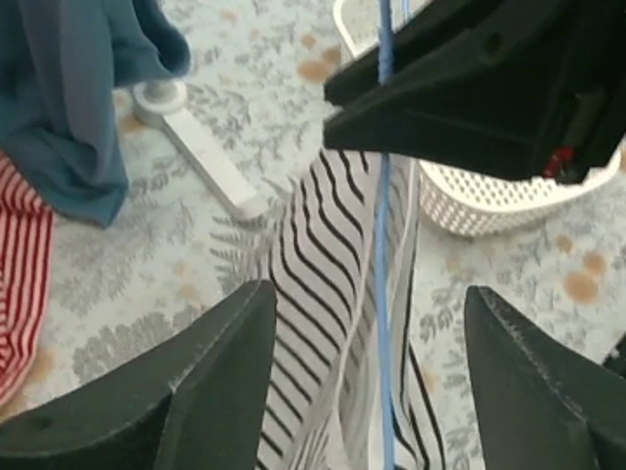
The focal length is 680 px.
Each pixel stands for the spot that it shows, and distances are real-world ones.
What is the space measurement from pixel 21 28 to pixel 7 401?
33.6cm

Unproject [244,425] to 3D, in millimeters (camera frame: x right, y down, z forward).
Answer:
(-11, 32, 118)

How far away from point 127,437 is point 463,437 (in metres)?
0.582

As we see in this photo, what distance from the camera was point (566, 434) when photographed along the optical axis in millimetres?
70

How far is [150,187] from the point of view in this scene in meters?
0.712

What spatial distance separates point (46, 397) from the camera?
1.919ft

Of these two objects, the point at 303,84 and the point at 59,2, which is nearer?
the point at 59,2

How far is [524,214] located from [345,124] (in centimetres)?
46.4

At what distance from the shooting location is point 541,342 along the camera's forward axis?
0.340 feet

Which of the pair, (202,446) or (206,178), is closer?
(202,446)

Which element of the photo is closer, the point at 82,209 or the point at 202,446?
the point at 202,446

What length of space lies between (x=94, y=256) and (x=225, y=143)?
0.617 ft

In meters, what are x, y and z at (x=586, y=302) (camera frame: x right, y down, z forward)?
(0.292, 0.071, 0.705)

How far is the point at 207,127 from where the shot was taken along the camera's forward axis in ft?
2.511

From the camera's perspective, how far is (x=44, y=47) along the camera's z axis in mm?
585

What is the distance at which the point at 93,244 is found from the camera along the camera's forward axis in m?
0.667

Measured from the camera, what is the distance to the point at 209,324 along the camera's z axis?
0.116 meters

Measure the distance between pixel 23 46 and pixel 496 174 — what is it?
563 mm

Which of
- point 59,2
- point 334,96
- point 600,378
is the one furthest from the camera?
point 59,2

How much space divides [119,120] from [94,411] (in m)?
0.714

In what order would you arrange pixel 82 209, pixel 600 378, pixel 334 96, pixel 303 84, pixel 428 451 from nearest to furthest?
1. pixel 600 378
2. pixel 334 96
3. pixel 428 451
4. pixel 82 209
5. pixel 303 84

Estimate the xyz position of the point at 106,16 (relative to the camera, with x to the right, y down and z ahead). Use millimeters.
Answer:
(-142, -151, 480)

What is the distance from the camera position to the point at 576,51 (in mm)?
195
